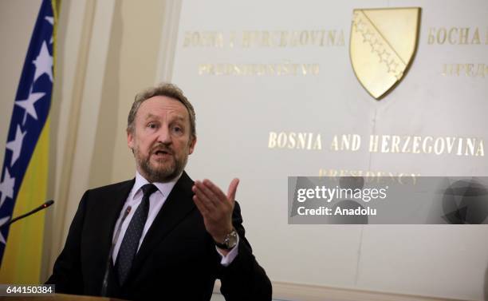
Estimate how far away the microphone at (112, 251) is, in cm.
266.8
